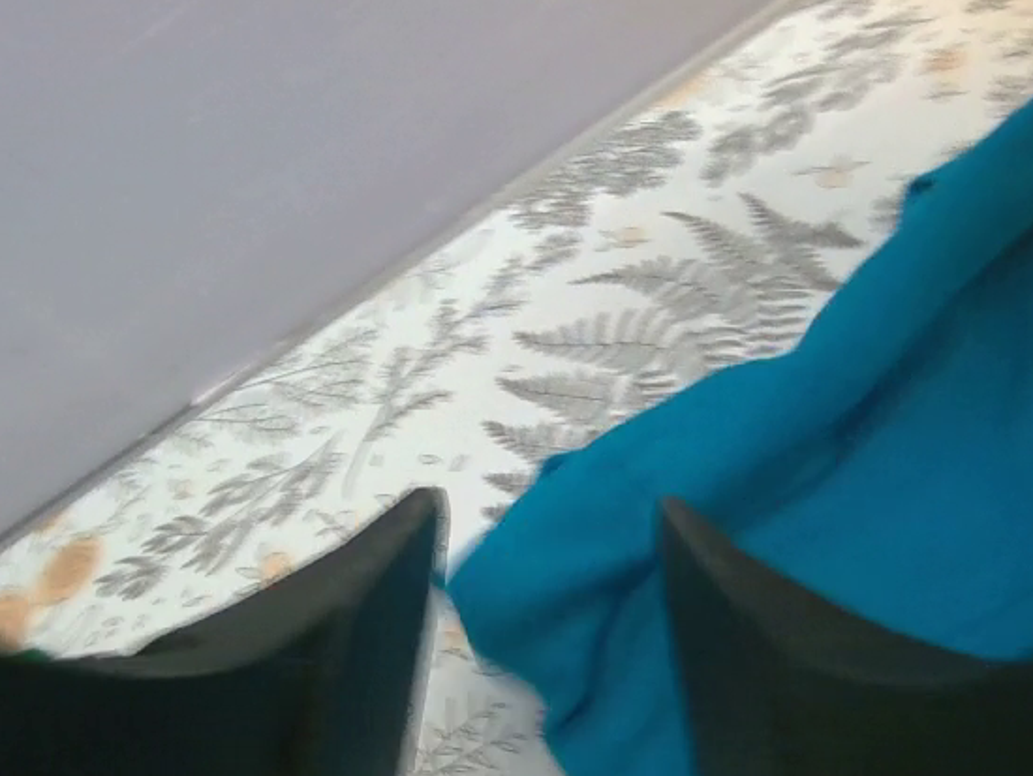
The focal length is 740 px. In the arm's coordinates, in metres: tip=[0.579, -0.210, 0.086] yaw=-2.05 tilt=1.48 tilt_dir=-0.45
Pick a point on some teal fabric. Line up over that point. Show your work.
Teal fabric: at (947, 465)
Going straight down, the gripper lands at: (609, 588)
Offset right in the image: about 0.086 m
Offset up in the image: about 0.025 m
Image right, in the arm's axes = (cos(yaw), sin(yaw)) = (cos(-2.05), sin(-2.05)) = (-0.461, -0.887)
Image up, in the arm's axes = (-sin(yaw), cos(yaw)) = (0.887, -0.461)
Move = offset right * image right + offset up * image up = 0.086 * (-0.461, -0.887) + 0.025 * (0.887, -0.461) = (-0.017, -0.088) m
Target = tip + move = (0.579, -0.210) + (-0.017, -0.088) = (0.562, -0.298) m
Distance to move = sqrt((-0.017)^2 + (-0.088)^2) = 0.090 m
Lined up before moving (within 0.02 m)? 0.090 >= 0.02, so no
